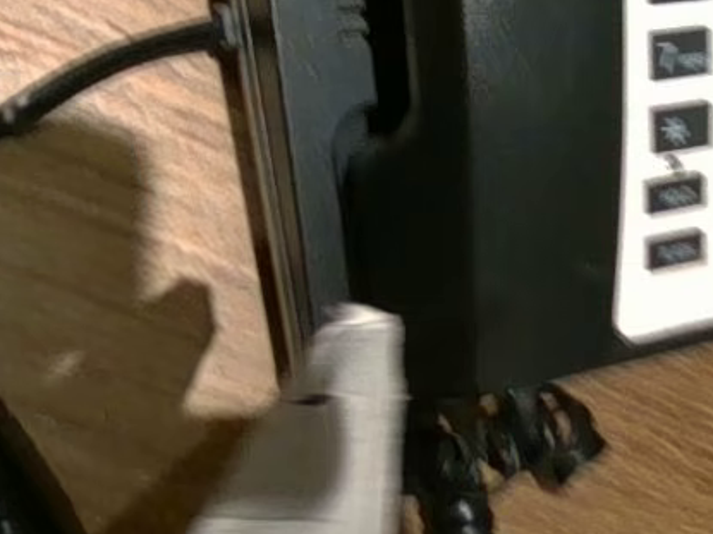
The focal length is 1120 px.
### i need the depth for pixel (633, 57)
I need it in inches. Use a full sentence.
Along the camera's viewing axis, pixel (633, 57) is 8.4 in out.

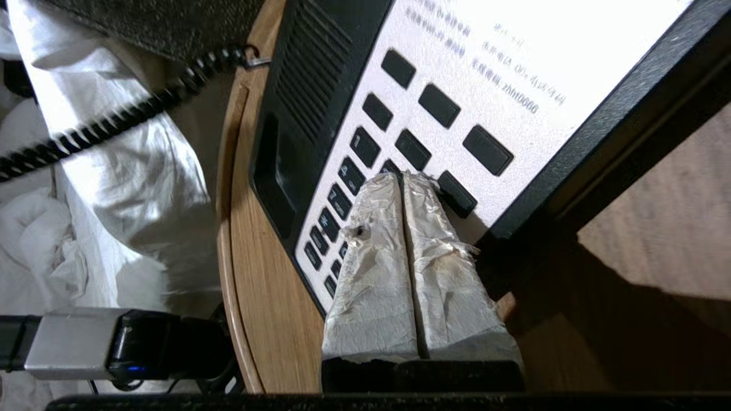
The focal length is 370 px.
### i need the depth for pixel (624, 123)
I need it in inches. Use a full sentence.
Along the camera's viewing axis, pixel (624, 123) is 3.2 in out.

